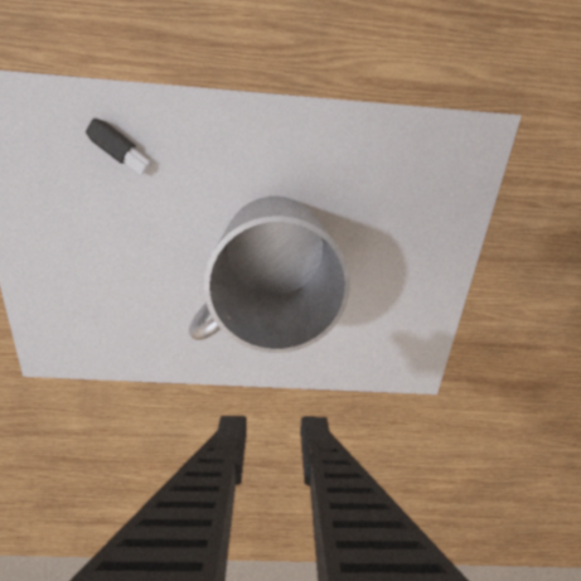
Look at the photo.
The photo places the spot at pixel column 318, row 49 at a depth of 25.7cm.
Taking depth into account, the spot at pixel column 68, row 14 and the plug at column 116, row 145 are 8.5cm apart.
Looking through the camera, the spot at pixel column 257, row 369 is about 34.5cm away.
